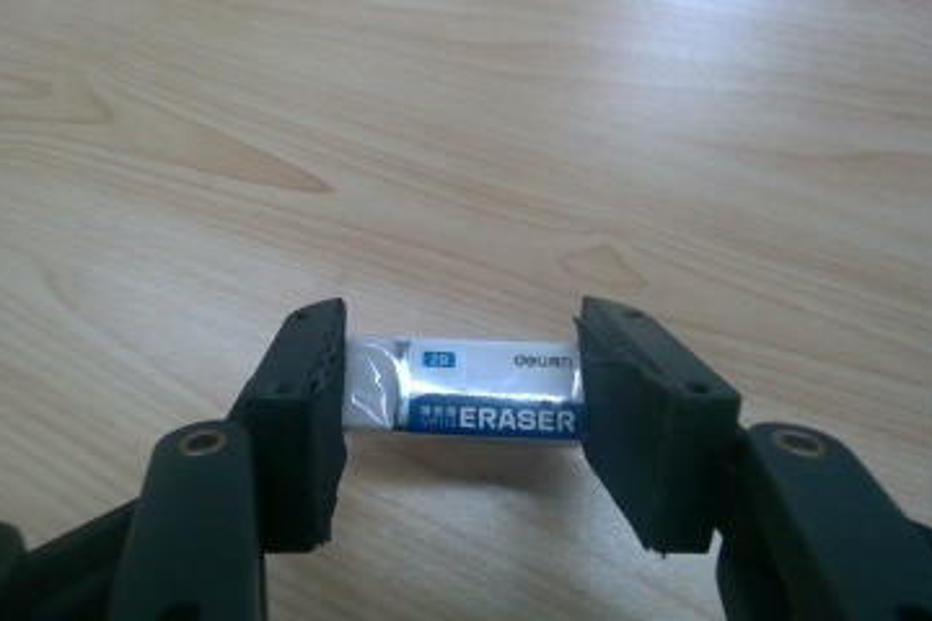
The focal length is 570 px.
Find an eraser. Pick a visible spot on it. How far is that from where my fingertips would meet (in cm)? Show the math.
Where the fingertips would meet: pixel (457, 342), depth ≈ 11.2 cm
Eraser: pixel (462, 389), depth ≈ 8.3 cm
Forward = object depth - fingertip depth = 8.3 - 11.2 = -2.9 cm
Right of the fingertips ≈ -0.2 cm
Down from the fingertips ≈ 0.5 cm
Straight-line distance = √(forward² + right² + down²) = √((-2.9)² + (-0.2)² + 0.5²) = 2.9 cm
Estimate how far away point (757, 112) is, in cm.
16.0
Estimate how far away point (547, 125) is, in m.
0.16
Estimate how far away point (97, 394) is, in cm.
12.8
